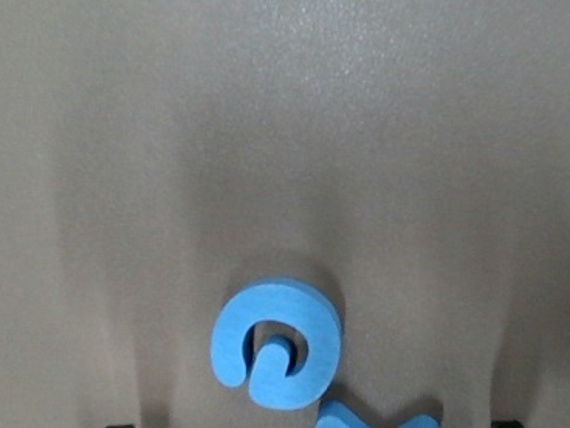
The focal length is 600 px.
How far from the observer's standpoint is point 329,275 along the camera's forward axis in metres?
0.15

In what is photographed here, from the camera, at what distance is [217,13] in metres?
0.14

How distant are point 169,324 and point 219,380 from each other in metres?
0.02

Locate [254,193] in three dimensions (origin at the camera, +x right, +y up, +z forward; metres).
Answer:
(-0.007, 0.005, 0.148)

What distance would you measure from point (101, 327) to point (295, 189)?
0.06 m

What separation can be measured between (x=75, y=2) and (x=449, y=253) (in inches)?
4.26

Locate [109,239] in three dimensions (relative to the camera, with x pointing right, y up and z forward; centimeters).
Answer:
(-4.4, -0.6, 15.7)

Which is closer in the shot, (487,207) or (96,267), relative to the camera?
(487,207)

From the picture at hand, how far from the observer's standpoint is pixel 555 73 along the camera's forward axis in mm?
131

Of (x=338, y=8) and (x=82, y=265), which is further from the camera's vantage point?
(x=82, y=265)

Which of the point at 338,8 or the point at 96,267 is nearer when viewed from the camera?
the point at 338,8

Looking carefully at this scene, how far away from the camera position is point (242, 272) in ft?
0.50

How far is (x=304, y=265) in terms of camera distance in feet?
0.49

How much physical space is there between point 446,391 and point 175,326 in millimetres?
71

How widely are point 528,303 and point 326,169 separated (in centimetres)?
5.9

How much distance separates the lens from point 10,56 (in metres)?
0.15

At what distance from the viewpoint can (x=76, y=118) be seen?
0.504ft

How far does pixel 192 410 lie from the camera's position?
0.527 ft

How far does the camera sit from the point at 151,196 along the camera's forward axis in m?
0.15

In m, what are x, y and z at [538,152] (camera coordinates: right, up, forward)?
(0.059, 0.014, 0.134)
